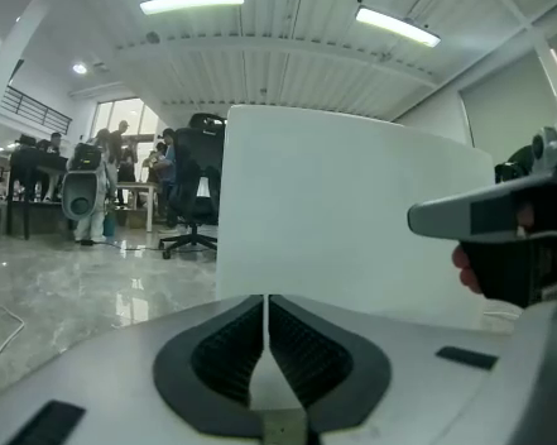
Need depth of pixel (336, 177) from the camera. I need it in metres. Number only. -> 0.29
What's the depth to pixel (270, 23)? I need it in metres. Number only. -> 1.74
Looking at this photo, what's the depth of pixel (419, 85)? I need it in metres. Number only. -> 2.67
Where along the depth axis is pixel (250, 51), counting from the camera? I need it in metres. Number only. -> 2.08
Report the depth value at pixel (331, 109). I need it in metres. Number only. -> 3.99
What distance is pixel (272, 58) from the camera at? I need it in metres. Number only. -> 2.44
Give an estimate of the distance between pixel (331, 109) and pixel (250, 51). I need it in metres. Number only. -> 2.55
